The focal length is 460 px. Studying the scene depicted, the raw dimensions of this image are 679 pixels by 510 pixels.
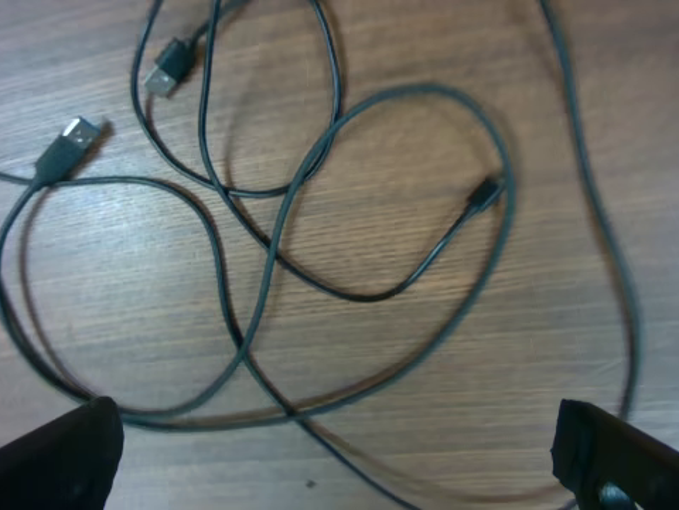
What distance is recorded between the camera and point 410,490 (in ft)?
0.818

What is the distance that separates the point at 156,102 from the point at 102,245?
0.275 ft

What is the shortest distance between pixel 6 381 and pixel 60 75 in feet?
0.595

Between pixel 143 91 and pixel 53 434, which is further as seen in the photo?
pixel 143 91

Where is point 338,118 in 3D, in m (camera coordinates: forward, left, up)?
(0.229, 0.000, 0.068)

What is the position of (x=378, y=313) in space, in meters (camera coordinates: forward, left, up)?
(0.239, -0.020, -0.031)

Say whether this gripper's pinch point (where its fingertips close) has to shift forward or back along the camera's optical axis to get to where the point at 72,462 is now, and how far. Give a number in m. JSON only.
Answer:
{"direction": "back", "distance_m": 0.017}

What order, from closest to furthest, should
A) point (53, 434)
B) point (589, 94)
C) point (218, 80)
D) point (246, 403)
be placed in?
point (53, 434) → point (589, 94) → point (218, 80) → point (246, 403)

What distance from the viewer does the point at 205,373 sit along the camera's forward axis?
256mm

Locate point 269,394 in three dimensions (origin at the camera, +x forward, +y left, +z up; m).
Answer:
(0.251, 0.038, -0.076)

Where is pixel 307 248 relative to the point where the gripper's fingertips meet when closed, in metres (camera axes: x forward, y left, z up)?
(0.144, 0.017, 0.038)

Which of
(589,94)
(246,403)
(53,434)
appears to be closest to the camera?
(53,434)

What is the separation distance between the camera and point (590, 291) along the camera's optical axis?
0.733 feet

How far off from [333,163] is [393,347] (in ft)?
0.328

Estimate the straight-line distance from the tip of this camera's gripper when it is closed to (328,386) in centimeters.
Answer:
15.7

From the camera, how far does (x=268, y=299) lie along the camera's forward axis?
24.6 cm

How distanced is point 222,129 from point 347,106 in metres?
0.065

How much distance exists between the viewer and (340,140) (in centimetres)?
23.0

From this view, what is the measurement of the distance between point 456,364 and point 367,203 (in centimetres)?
9.5

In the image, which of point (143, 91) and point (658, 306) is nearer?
point (658, 306)

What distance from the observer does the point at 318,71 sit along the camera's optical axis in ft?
0.746

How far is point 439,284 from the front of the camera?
23.3cm

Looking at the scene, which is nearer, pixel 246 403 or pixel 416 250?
pixel 416 250

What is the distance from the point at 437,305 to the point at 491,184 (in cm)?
6.5

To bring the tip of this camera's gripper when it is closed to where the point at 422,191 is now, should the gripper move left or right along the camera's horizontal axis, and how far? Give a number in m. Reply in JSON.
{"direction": "right", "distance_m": 0.040}

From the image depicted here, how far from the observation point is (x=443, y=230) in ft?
0.751

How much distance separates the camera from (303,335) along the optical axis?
0.246 m
